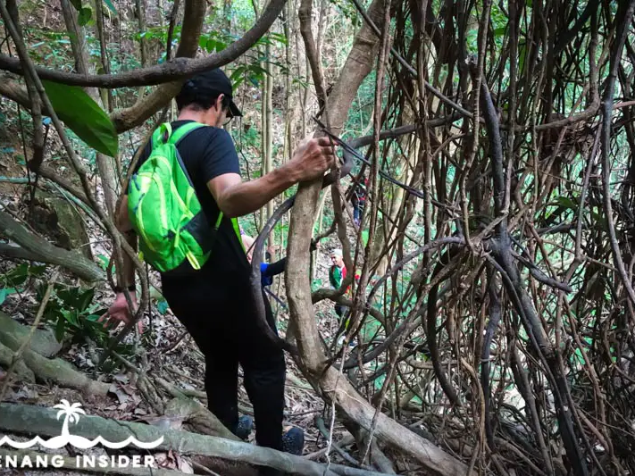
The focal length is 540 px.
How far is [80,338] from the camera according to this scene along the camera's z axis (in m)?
2.25

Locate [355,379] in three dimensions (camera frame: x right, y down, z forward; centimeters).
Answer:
(16, 59, 223)

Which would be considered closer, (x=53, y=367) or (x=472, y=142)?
(x=472, y=142)

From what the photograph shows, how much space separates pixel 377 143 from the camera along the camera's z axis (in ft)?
3.56

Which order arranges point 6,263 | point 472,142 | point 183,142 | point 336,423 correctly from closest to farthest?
point 472,142 < point 183,142 < point 336,423 < point 6,263

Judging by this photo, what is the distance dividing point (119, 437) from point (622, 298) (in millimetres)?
1484

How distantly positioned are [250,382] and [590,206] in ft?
4.12

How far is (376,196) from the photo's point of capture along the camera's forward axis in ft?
3.63

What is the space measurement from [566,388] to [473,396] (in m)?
0.23

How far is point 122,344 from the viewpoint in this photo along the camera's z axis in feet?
7.66

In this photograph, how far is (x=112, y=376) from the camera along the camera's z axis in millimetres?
2230

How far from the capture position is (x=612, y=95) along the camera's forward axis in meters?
1.37

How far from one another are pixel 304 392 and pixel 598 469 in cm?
211

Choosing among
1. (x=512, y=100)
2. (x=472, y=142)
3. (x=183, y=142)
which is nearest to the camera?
(x=472, y=142)

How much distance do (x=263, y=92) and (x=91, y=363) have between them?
7.81 feet

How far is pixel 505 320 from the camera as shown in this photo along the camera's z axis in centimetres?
160

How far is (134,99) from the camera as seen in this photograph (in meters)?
6.32

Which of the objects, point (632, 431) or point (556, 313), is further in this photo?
point (632, 431)

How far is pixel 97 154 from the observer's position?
2.57 metres

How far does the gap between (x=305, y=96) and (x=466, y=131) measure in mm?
2354

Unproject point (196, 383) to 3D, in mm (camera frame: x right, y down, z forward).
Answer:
(-669, 802, 2974)

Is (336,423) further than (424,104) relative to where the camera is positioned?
Yes

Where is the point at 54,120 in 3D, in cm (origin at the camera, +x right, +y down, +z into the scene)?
(-46, -20, 94)
